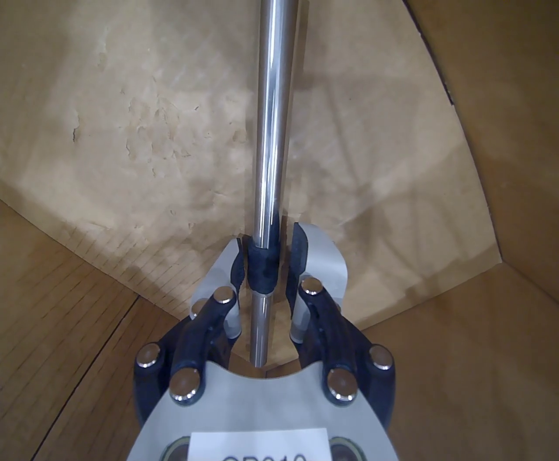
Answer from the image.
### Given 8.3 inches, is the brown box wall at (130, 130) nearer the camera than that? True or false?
True

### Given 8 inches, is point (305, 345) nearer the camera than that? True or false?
True

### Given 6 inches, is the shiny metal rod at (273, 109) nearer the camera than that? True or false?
True

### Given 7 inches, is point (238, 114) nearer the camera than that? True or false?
True

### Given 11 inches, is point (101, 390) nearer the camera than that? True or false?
True

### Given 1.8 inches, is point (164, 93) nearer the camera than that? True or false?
False

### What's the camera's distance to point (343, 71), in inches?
Around 3.3 inches

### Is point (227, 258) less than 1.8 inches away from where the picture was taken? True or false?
False

